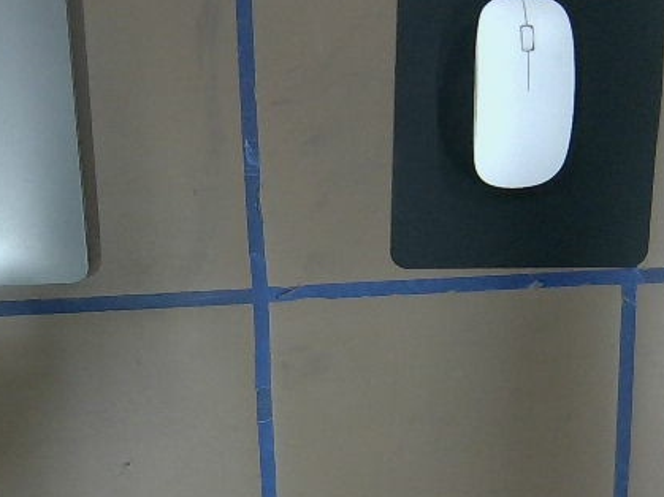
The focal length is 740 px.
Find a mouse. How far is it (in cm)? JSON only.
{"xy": [526, 64], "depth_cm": 42.9}
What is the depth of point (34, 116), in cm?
44.5
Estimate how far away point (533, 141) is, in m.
0.437
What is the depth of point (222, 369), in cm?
47.9
